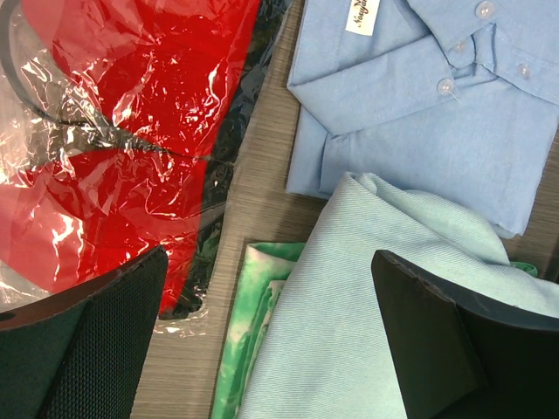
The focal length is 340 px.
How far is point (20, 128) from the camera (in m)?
0.187
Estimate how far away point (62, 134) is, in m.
0.190
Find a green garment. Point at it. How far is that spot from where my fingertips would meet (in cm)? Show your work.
Where the fingertips would meet: pixel (272, 253), depth ≈ 14.9 cm
Green garment: pixel (268, 264), depth ≈ 26.4 cm
Forward = object depth - fingertip depth = 26.4 - 14.9 = 11.5 cm
Right of the fingertips ≈ -0.6 cm
Down from the fingertips ≈ 2.2 cm
Straight-line distance = √(forward² + right² + down²) = √(11.5² + (-0.6)² + 2.2²) = 11.7 cm
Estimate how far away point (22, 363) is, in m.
0.061
